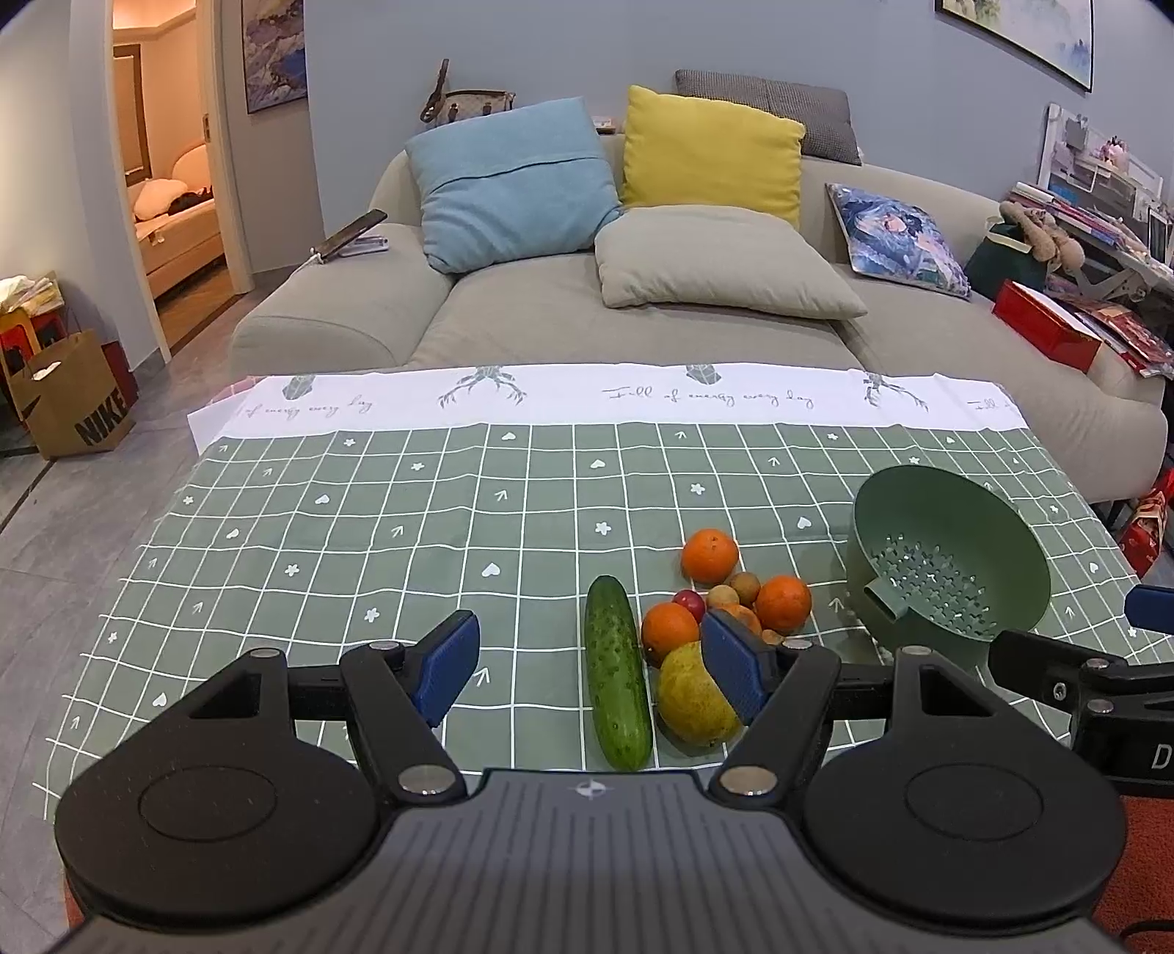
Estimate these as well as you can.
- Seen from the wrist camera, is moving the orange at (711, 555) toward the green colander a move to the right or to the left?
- Right
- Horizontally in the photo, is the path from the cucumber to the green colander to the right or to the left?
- Right
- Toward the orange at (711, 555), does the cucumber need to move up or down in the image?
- Up
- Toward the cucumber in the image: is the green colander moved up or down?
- Down
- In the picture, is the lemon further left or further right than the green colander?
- Left
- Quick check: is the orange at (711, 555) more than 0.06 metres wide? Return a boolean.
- False
